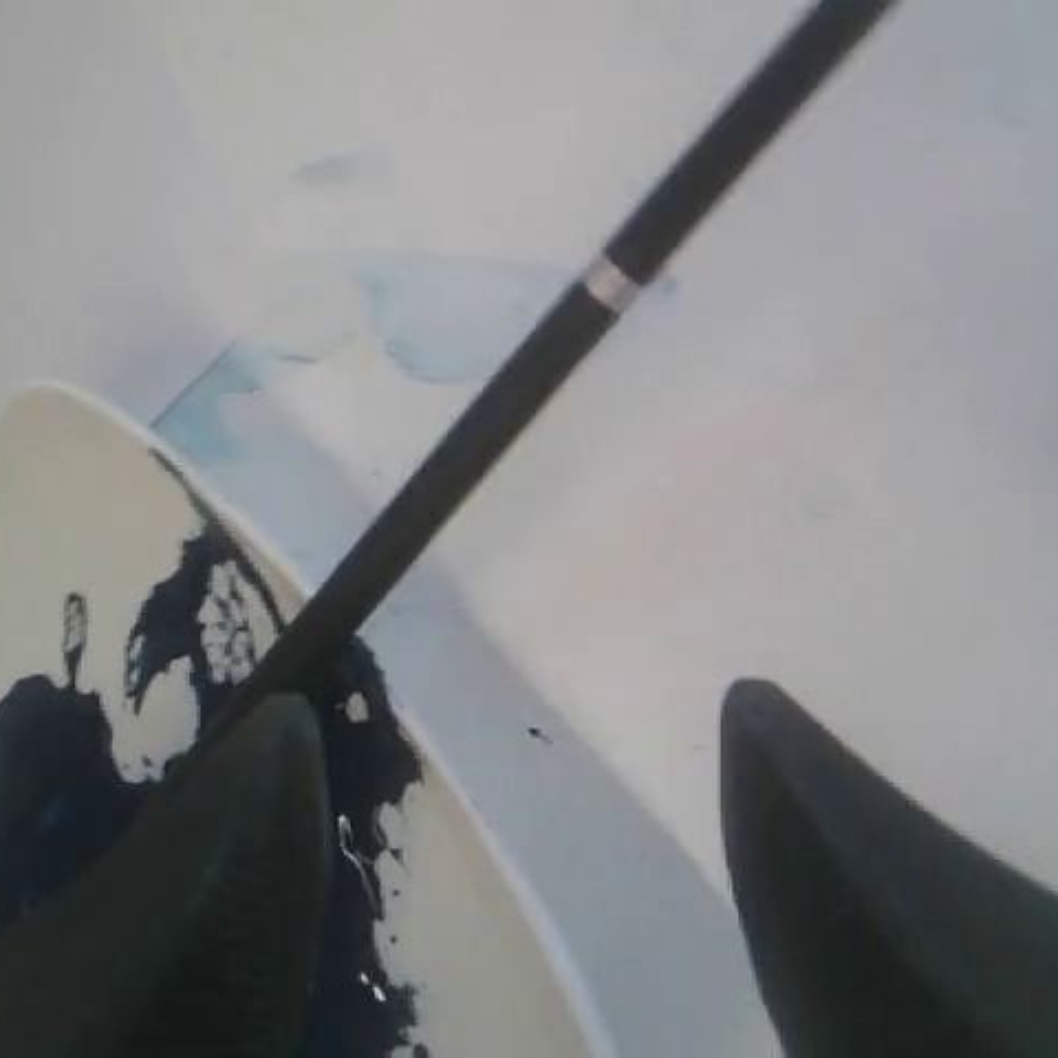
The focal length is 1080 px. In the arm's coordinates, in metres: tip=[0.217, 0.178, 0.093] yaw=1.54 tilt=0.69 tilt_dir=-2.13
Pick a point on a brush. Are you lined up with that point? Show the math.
Brush: pixel (523, 375)
Where the gripper would land, going straight down: (781, 668)
Offset right in the image ≈ -0.056 m
Offset up in the image ≈ 0.052 m
Image right, in the arm's axes = (cos(yaw), sin(yaw)) = (cos(1.54), sin(1.54)) = (0.031, 1.000)
Image up, in the arm's axes = (-sin(yaw), cos(yaw)) = (-1.000, 0.031)
Move = offset right · image right + offset up · image up = -0.056 · (0.031, 1.000) + 0.052 · (-1.000, 0.031) = (-0.054, -0.054) m
Target = tip + move = (0.217, 0.178) + (-0.054, -0.054) = (0.163, 0.124) m
Length of the move = √((-0.054)² + (-0.054)²) = 0.076 m
Lined up (within 0.02 m)? 0.076 ≥ 0.02, so no
